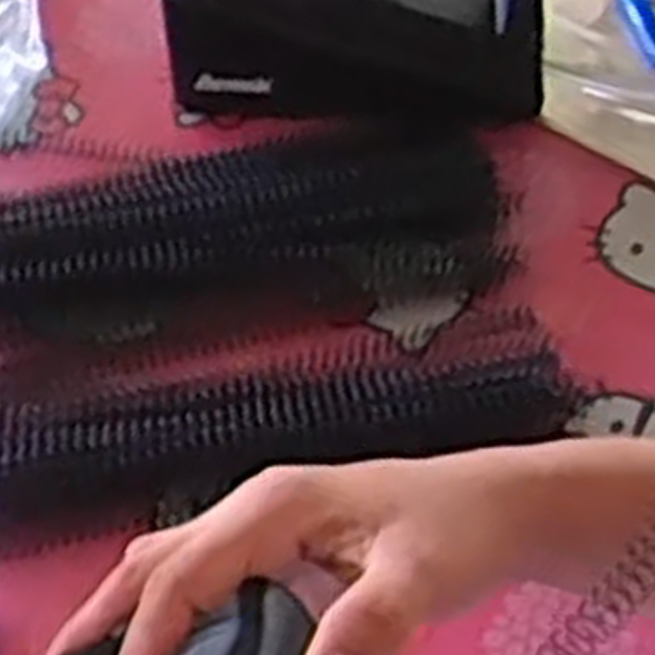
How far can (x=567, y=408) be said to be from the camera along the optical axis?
2.155ft

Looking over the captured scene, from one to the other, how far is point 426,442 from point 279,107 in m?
0.235

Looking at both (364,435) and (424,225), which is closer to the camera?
(364,435)

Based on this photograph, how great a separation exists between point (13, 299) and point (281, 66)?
192 millimetres

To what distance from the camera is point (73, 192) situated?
2.403 ft

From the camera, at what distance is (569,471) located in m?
0.426

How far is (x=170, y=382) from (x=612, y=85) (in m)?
0.315

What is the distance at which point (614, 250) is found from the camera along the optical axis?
727 mm

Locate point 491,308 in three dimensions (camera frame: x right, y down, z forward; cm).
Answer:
(7.9, -0.9, 69.5)

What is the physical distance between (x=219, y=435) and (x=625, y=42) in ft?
1.159

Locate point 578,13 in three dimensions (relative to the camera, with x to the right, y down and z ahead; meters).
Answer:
(0.147, -0.184, 0.832)

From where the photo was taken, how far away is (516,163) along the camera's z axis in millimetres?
757

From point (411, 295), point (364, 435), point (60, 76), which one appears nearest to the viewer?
point (364, 435)

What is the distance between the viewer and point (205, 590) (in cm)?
38.9

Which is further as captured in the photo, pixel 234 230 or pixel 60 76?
pixel 60 76

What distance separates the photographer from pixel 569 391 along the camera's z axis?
0.659 metres

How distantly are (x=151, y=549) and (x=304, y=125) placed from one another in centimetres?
40.5

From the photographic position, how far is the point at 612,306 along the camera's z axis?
2.312 ft

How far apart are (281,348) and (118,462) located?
0.314ft

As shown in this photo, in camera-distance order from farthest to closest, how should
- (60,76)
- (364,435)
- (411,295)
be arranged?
(60,76) → (411,295) → (364,435)

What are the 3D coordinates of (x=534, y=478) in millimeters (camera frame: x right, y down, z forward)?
(60, 44, 420)

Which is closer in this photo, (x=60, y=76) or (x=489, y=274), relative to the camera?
(x=489, y=274)

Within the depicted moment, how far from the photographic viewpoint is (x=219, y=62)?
2.489 ft
